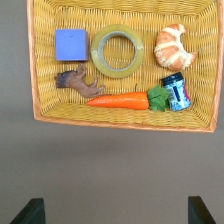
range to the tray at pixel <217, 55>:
48.1 cm
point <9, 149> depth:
62.5 cm
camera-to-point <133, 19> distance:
53.9 cm
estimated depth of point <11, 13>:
57.2 cm
